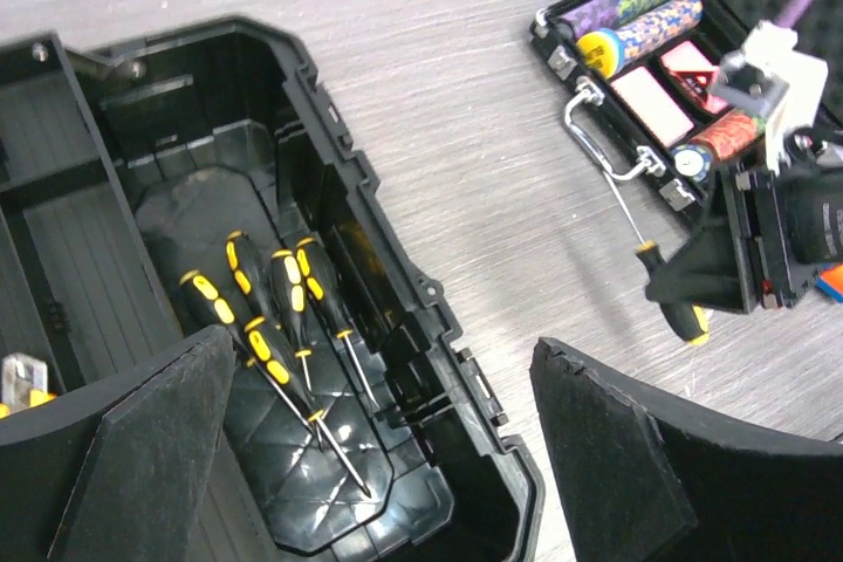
Operator: Which side edge of the image is the loose screwdriver at [651, 256] not close to, left or right?
[A] left
[B] right
Robot: A
Operator: Would a sideways shift to the camera's left take the gripper away from or toward the loose screwdriver at [651, 256]?
[A] toward
[B] away from
Robot: B
